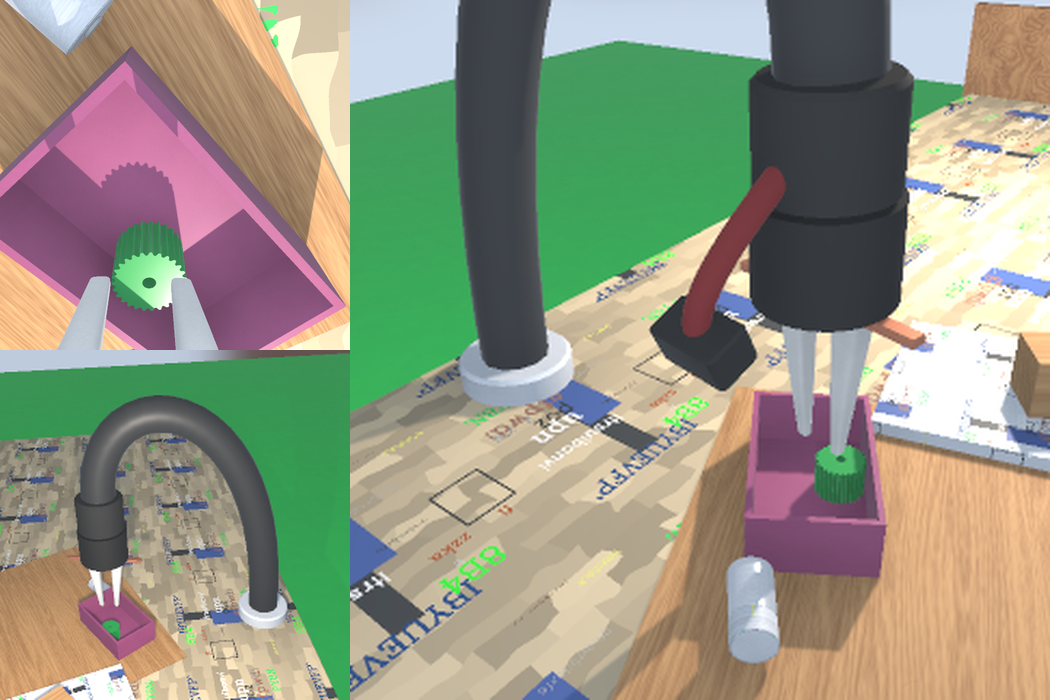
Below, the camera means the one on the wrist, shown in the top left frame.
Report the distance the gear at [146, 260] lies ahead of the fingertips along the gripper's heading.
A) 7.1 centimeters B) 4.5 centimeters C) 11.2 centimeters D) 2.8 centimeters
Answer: D)
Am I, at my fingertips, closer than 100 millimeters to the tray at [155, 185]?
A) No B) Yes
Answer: B)
